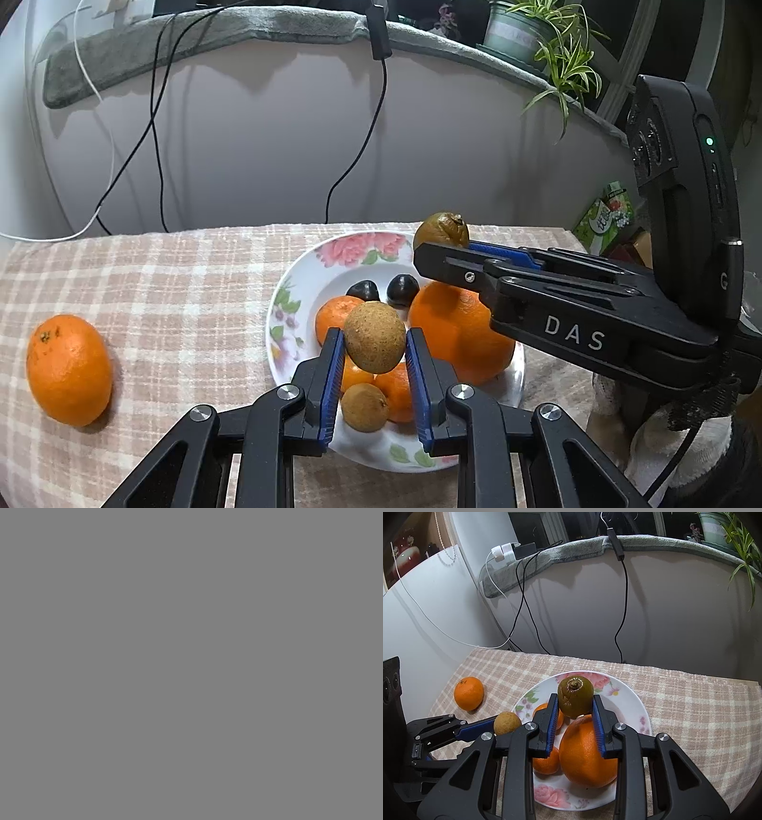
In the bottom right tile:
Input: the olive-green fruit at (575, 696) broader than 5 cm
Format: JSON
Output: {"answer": false}
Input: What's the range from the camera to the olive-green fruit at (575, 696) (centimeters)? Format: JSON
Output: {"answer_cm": 10.5}
